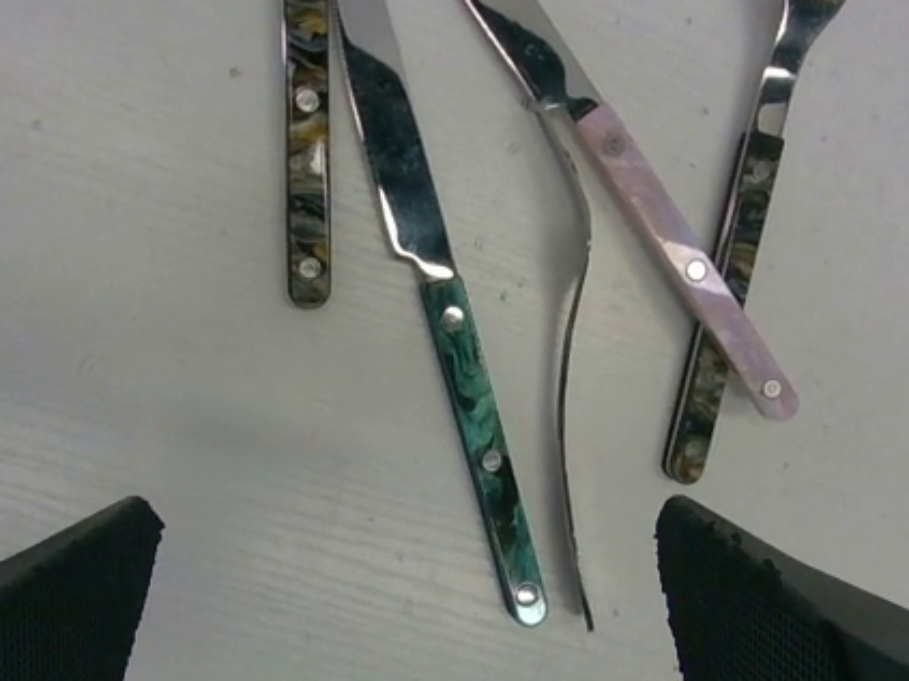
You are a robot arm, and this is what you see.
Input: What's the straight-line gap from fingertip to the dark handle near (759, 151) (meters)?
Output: 0.194 m
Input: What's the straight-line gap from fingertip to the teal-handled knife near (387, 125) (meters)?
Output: 0.147 m
